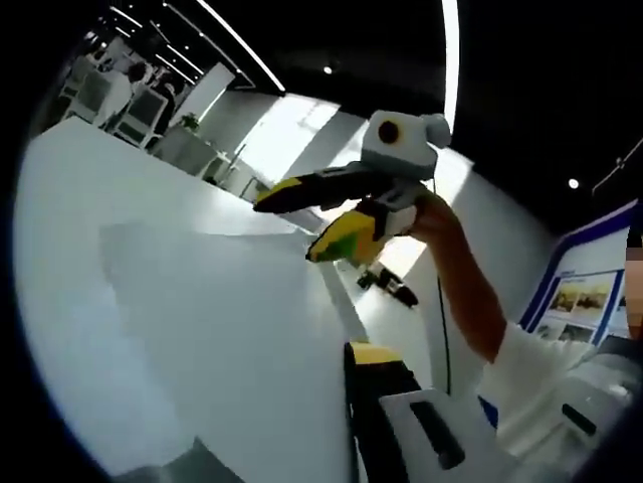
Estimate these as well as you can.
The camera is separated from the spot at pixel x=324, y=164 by 300.9 cm.
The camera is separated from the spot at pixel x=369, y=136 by 19.7 cm.
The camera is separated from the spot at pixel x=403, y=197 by 17.7 cm.
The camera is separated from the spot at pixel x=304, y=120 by 340.9 cm.
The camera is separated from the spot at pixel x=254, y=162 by 354.0 cm.
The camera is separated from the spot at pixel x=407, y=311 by 134.4 cm.
